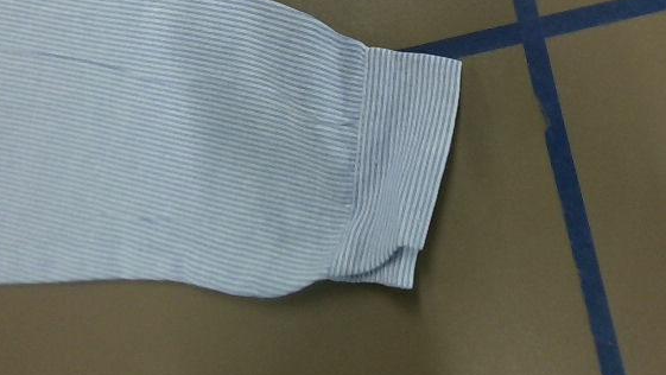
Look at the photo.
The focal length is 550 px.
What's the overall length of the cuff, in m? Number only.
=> 0.102
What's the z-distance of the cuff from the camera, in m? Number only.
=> 0.246
